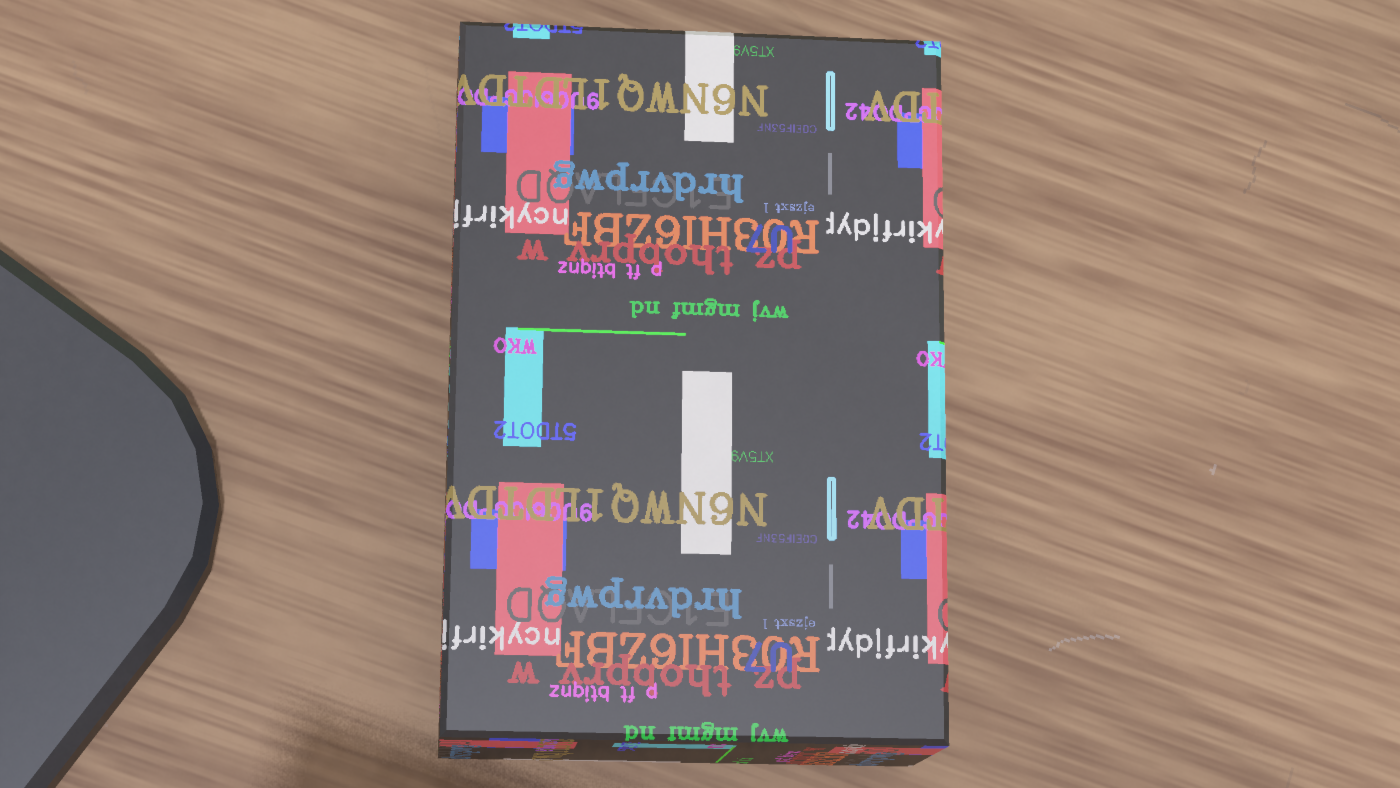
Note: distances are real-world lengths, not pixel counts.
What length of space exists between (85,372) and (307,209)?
4.0cm

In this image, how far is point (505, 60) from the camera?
369mm

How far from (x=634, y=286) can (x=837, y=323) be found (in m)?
0.027

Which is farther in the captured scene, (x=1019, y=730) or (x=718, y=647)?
(x=1019, y=730)

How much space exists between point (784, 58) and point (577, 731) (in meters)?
0.093

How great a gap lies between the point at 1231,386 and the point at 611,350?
9.5cm

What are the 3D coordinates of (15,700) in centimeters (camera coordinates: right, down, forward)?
(-8.9, 4.0, 36.3)

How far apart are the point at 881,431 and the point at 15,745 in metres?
0.119

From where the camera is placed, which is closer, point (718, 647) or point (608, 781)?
point (718, 647)

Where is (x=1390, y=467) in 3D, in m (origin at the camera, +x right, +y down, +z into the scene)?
(0.098, 0.010, 0.400)

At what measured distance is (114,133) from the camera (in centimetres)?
39.2

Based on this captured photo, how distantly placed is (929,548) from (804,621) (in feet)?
0.062

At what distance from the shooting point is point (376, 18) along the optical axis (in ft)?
1.310

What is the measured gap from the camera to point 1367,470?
39.9 cm

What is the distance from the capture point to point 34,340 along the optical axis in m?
0.374

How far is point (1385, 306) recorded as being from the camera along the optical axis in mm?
405

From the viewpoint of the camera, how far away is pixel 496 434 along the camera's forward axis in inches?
14.08

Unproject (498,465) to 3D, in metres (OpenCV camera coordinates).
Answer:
(-0.026, 0.009, 0.357)

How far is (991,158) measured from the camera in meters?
0.404

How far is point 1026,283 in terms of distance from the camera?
40.0 cm
